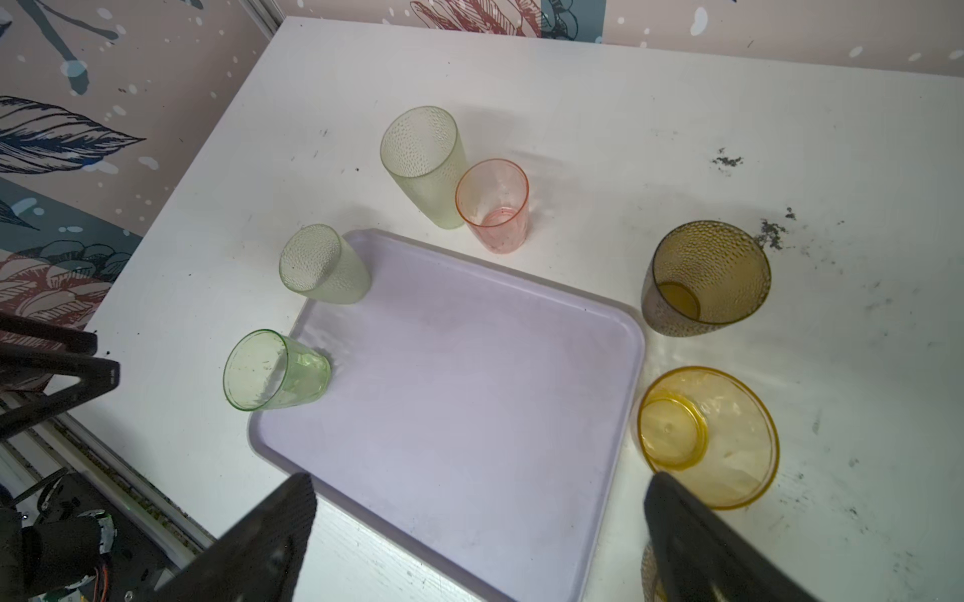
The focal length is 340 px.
Q1. Where is the translucent pink plastic tumbler located with respect to the camera? Answer as x, y, z in meters, with axes x right, y down, z forward.
A1. (0.014, -0.113, 0.369)

